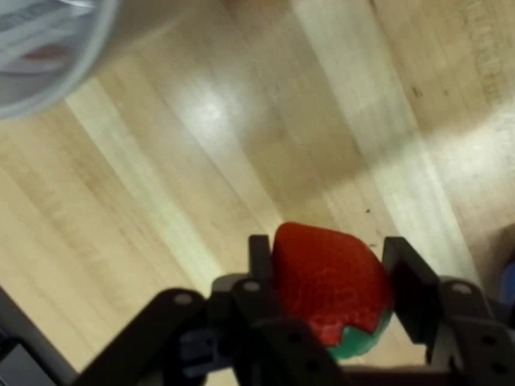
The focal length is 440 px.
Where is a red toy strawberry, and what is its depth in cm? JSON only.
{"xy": [324, 282], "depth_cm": 14.5}
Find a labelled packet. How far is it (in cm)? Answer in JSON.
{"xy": [9, 36], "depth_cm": 12.4}
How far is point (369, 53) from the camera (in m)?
0.18
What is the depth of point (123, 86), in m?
0.22
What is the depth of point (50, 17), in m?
0.14
